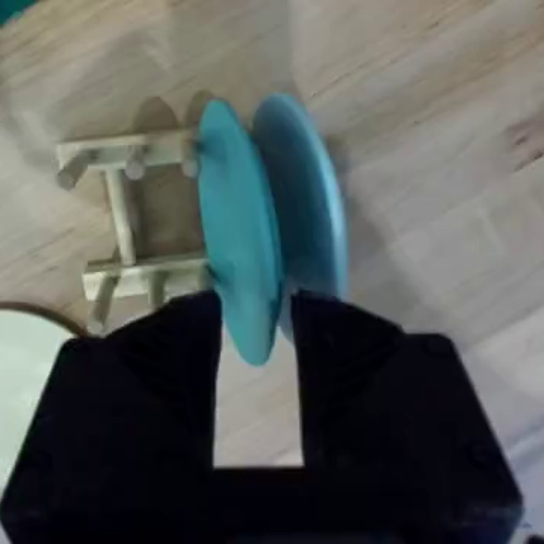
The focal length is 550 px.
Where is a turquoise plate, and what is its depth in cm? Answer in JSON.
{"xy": [238, 248], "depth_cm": 23.1}
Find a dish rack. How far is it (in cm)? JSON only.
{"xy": [121, 216], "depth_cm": 28.5}
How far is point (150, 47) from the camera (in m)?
0.272
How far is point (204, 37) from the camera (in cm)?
27.3
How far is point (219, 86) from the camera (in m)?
0.282
